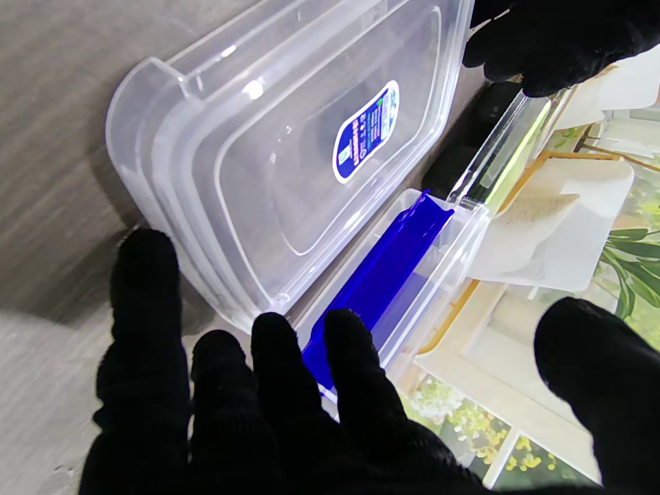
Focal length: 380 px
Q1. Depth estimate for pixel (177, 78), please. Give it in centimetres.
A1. The camera is 10.1 centimetres from pixel (177, 78).

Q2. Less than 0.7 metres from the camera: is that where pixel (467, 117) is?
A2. Yep.

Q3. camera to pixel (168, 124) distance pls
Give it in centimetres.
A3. About 10.5 centimetres.

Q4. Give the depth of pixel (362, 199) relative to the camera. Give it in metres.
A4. It's roughly 0.243 metres from the lens.

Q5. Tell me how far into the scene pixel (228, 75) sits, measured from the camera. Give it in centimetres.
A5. Its depth is about 11.5 centimetres.

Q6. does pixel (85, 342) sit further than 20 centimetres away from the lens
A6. Nope.

